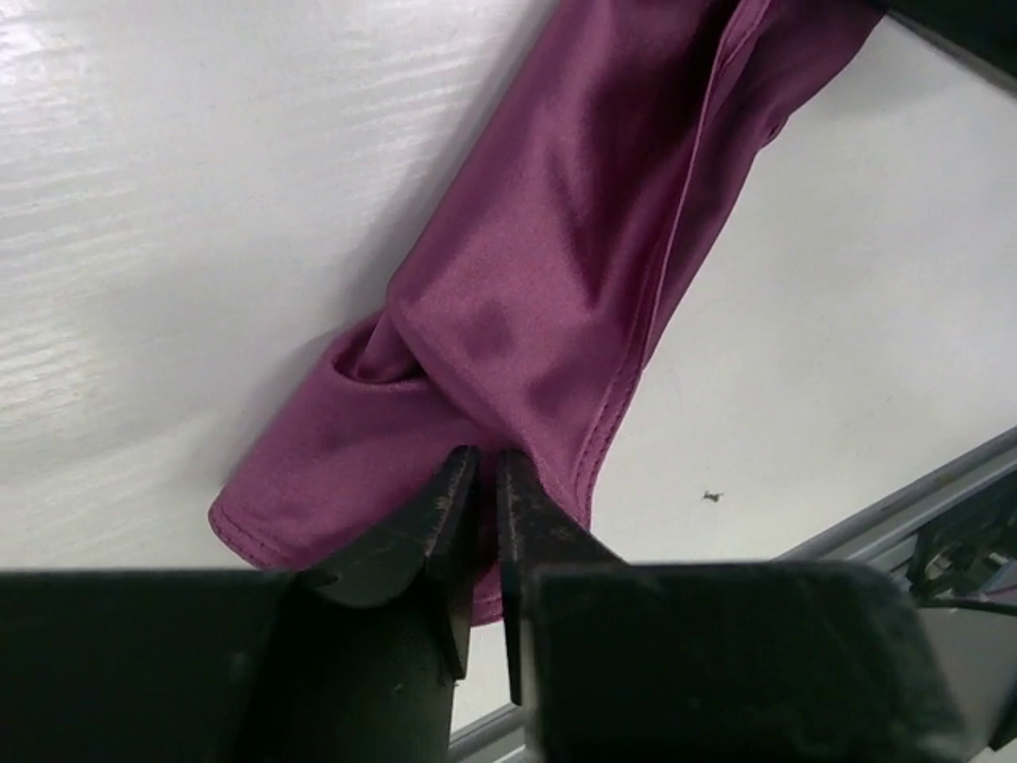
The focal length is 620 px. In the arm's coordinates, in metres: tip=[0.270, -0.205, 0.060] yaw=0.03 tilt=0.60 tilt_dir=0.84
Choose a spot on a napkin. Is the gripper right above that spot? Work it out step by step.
Napkin: pixel (556, 271)
Where the gripper would land: (465, 429)
Error right in the picture: about 0.032 m
Error up in the picture: about 0.035 m
Picture right, in the arm's axes = (cos(yaw), sin(yaw)) = (cos(0.03), sin(0.03)) = (1.000, 0.030)
Picture up, in the arm's axes = (-sin(yaw), cos(yaw)) = (-0.030, 1.000)
Move = error right * picture right + error up * picture up = 0.032 * (1.000, 0.030) + 0.035 * (-0.030, 1.000) = (0.031, 0.036) m
New position = tip + move = (0.270, -0.205) + (0.031, 0.036) = (0.301, -0.169) m
Length of the move = sqrt(0.031^2 + 0.036^2) = 0.048 m
Lined up (within 0.02 m)? 0.048 >= 0.02, so no
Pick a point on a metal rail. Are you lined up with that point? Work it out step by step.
Metal rail: pixel (955, 491)
Where the gripper would land: (465, 429)
Error right in the picture: about 0.351 m
Error up in the picture: about -0.161 m
Picture right, in the arm's axes = (cos(yaw), sin(yaw)) = (cos(0.03), sin(0.03)) = (1.000, 0.030)
Picture up, in the arm's axes = (-sin(yaw), cos(yaw)) = (-0.030, 1.000)
Move = error right * picture right + error up * picture up = 0.351 * (1.000, 0.030) + (-0.161) * (-0.030, 1.000) = (0.356, -0.150) m
New position = tip + move = (0.270, -0.205) + (0.356, -0.150) = (0.626, -0.355) m
Length of the move = sqrt(0.356^2 + (-0.150)^2) = 0.386 m
Lined up (within 0.02 m)? 0.386 >= 0.02, so no
